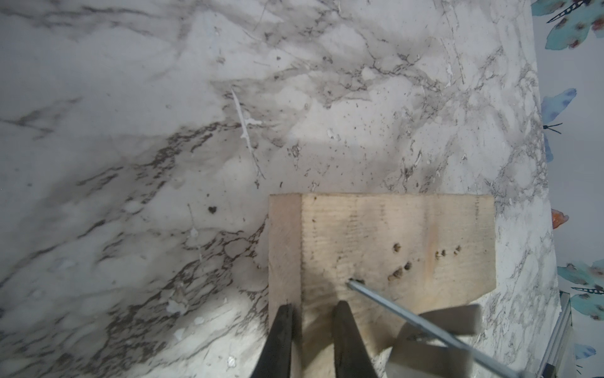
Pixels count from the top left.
distance the surface at (219, 228) to the surface at (552, 124) (centimeters): 51.4
estimated depth of the surface at (219, 228) (centimeters): 9.0
the surface at (191, 347) observed depth (centimeters): 8.6
greater camera distance (the surface at (302, 76), the surface at (450, 174)): surface at (450, 174)
which nearer the surface at (552, 124) or the surface at (67, 34): surface at (67, 34)
the surface at (119, 238) depth estimate (centimeters): 7.3
